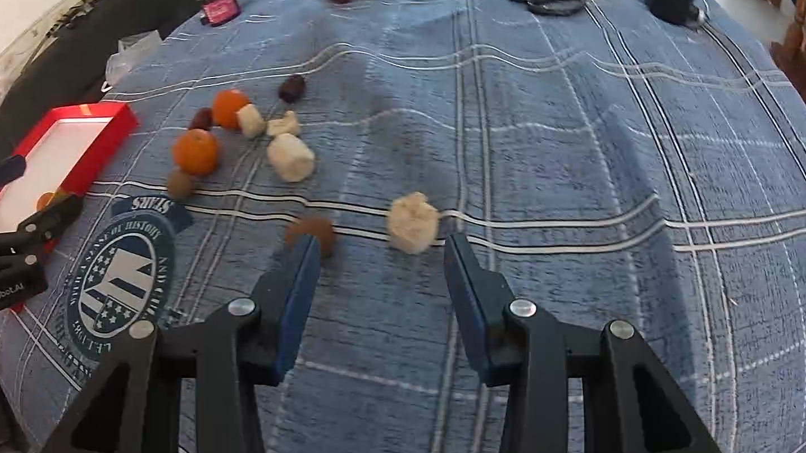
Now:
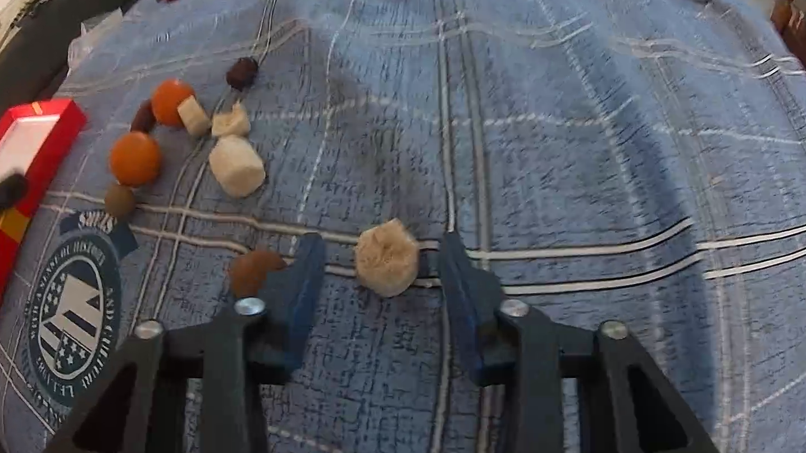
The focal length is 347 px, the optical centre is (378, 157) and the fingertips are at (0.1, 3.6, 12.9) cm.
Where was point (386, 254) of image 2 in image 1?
[413, 216]
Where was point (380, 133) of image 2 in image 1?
[408, 135]
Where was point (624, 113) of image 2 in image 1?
[608, 121]
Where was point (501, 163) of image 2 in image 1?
[504, 159]
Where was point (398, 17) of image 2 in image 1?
[423, 47]
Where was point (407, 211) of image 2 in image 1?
[429, 192]
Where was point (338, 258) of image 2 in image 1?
[373, 226]
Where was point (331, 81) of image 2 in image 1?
[368, 97]
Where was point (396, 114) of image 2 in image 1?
[421, 121]
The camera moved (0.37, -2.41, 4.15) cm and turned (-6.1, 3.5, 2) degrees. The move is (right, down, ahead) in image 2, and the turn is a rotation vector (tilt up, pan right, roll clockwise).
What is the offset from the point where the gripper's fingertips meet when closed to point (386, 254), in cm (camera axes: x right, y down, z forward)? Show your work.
Same point in image 1: (413, 216)
Lens distortion: small
Without the rotation = (413, 216) rotated by (6.1, -3.5, -2) degrees = (393, 177)
Parallax in y = 177 - 254 = -77 px
Pixels from centre = 177 - 157 = 20 px
Depth = (focal length · move down - pixels from centre · move ahead) / parallax = (347 · (-2.41) - 20 · 4.15) / (-77) = (-836.27 - 83) / (-77) = -919.27 / (-77) = 11.9 cm
Right of the camera = (x - centre x) · depth / focal length = (386 - 378) · 11.9 / 347 = 0.3 cm
Down from the camera = (y - centre y) · depth / focal length = (254 - 157) · 11.9 / 347 = 3.3 cm
From the fingertips = (right, down, depth) - fingertips = (0.3, 3.3, 11.9) - (0.1, 3.6, 12.9) = (0.2, -0.3, -1.0) cm
If I closed now, would that point be between the fingertips? yes
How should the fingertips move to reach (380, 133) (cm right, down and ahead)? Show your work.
Same point in image 1: (408, 135)
Lens distortion: small
Without the rotation = (408, 135) rotated by (6.1, -3.5, -2) degrees = (386, 97)
Parallax in y = 97 - 133 = -36 px
Pixels from centre = 97 - 157 = -60 px
Depth = (focal length · move down - pixels from centre · move ahead) / parallax = (347 · (-2.41) - (-60) · 4.15) / (-36) = (-836.27 - (-249)) / (-36) = -587.27 / (-36) = 16.3 cm
Right of the camera = (x - centre x) · depth / focal length = (380 - 378) · 16.3 / 347 = 0.1 cm
Down from the camera = (y - centre y) · depth / focal length = (133 - 157) · 16.3 / 347 = -1.1 cm
From the fingertips = (right, down, depth) - fingertips = (0.1, -1.1, 16.3) - (0.1, 3.6, 12.9) = (0.0, -4.7, 3.4) cm
If I closed now, would that point be between the fingertips? no
